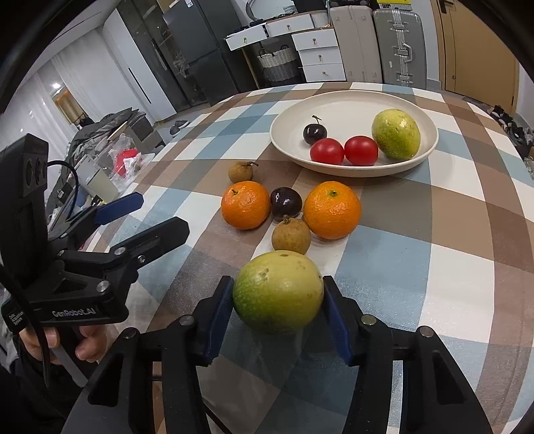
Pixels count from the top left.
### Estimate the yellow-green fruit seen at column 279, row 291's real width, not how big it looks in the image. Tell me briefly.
Maybe 0.049 m.

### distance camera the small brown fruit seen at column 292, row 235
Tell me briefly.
Somewhere near 0.142 m.

